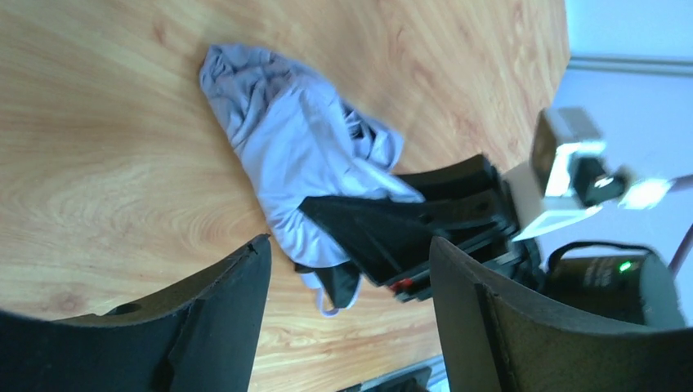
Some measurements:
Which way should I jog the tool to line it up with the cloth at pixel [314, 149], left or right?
Left
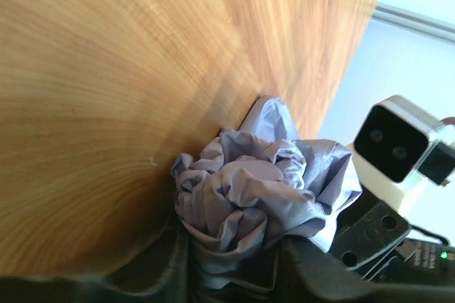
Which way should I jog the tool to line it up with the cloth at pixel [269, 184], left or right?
Right
